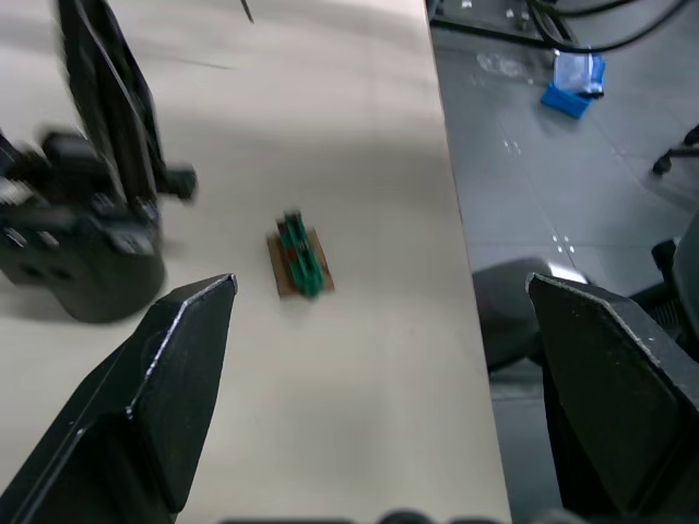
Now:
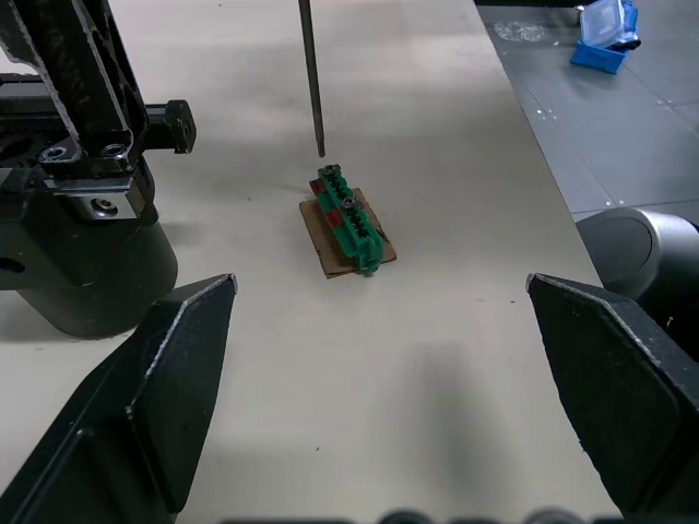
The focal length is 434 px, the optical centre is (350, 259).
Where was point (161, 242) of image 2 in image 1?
[157, 256]
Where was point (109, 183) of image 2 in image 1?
[137, 227]
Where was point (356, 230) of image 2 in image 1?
[305, 264]
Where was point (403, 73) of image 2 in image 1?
[366, 131]
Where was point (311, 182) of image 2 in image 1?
[278, 223]
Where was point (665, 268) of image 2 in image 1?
hidden
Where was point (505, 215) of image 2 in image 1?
[421, 264]
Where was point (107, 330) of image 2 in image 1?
[109, 319]
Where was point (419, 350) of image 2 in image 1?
[339, 360]
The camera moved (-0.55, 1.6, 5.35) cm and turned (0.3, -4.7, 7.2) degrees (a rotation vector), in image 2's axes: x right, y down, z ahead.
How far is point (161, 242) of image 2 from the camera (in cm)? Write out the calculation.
In image 1: (157, 256)
Lens distortion: small
With the camera's turn undone = (157, 256) rotated by (-0.3, 4.7, -7.2) degrees = (199, 280)
Shift in x = 199 - 161 = 38 px
Pixels from centre = 199 - 350 = -151 px
Depth = (focal length * move right - pixels from centre * move ahead) / shift = (434 * (-0.55) - (-151) * 5.35) / 38 = (-238.7 - (-807.85)) / 38 = 569.15 / 38 = 15.0 cm
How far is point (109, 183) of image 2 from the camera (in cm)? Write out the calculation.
In image 1: (137, 227)
Lens distortion: small
With the camera's turn undone = (137, 227) rotated by (-0.3, 4.7, -7.2) degrees = (177, 254)
Shift in y = 254 - 183 = 71 px
Pixels from centre = 254 - 259 = -5 px
Depth = (focal length * move down - pixels from centre * move ahead) / shift = (434 * 1.6 - (-5) * 5.35) / 71 = (694.4 - (-26.75)) / 71 = 721.15 / 71 = 10.2 cm
